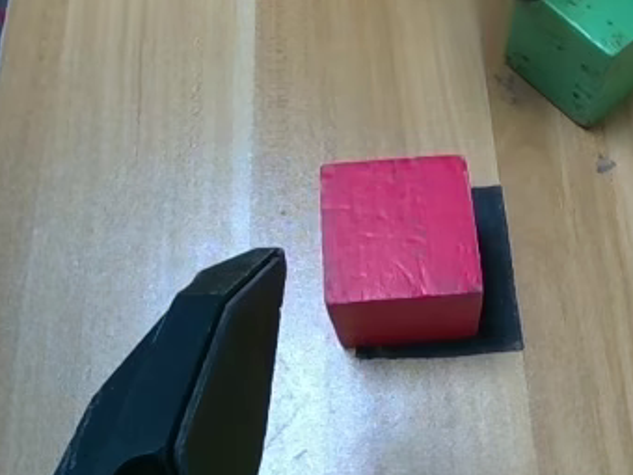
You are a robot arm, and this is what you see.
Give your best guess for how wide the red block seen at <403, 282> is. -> ~0.038m
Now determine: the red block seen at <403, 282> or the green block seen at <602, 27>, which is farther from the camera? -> the green block
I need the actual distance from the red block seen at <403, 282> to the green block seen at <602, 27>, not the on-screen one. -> ~0.097m
